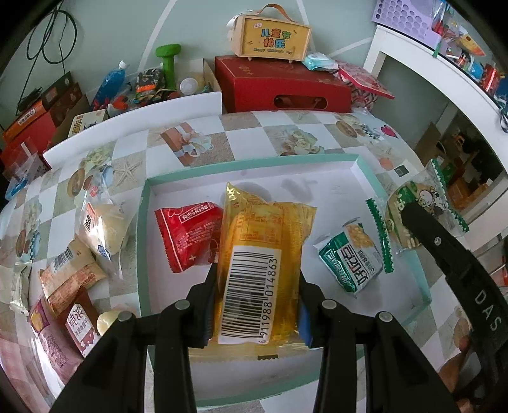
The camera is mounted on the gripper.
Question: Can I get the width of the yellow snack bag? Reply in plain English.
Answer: Approximately 4.2 cm.

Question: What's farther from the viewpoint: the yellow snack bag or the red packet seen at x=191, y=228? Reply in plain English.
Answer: It would be the red packet.

